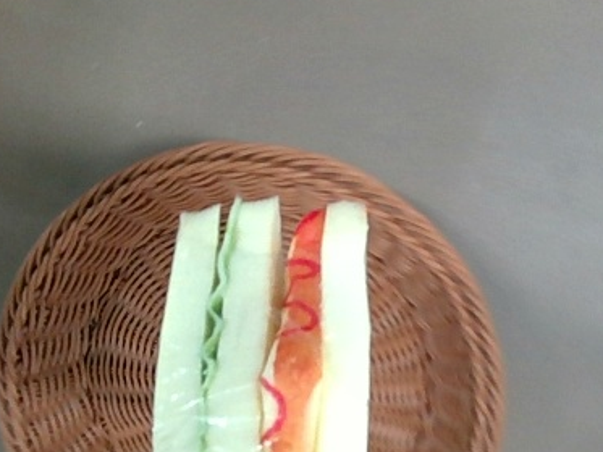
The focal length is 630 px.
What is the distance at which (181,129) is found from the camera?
396 mm

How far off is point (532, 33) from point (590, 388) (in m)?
0.222

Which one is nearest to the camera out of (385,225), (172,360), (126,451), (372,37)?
(172,360)

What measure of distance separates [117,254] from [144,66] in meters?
0.114

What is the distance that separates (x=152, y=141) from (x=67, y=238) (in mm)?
84

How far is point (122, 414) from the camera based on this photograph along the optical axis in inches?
15.85

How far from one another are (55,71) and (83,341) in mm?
166

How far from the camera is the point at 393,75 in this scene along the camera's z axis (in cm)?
38.0

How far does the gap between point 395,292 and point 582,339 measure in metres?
0.125

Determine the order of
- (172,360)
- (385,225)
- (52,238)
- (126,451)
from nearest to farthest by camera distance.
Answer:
1. (172,360)
2. (385,225)
3. (52,238)
4. (126,451)

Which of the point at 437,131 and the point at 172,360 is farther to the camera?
the point at 437,131

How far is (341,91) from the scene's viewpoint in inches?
15.12

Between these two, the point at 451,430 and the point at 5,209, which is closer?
the point at 451,430

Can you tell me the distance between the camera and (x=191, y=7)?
1.278 ft

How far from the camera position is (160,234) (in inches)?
15.42

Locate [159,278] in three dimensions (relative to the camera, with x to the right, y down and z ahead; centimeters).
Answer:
(-8.7, 3.3, 38.9)

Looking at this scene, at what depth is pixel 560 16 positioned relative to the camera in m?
0.367

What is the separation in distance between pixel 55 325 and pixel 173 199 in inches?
4.20

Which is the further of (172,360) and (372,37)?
(372,37)

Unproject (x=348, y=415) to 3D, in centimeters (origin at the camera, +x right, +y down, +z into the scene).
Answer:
(0.9, 3.7, 12.0)

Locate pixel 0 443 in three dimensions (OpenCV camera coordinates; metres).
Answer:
(-0.205, 0.149, 0.428)

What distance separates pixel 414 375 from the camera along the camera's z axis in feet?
1.250

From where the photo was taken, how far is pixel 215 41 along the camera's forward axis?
390mm
